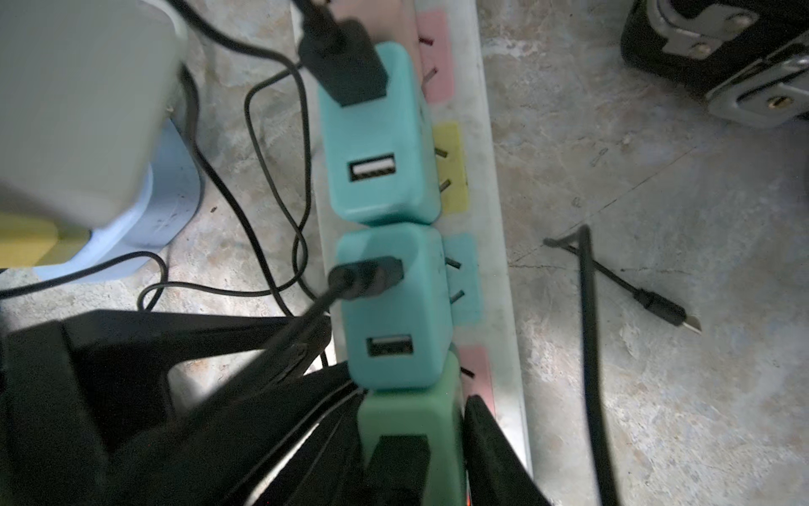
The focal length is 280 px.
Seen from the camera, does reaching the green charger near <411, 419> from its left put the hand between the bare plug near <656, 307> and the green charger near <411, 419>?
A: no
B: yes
A
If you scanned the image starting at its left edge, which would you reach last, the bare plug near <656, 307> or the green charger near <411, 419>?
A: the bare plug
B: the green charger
A
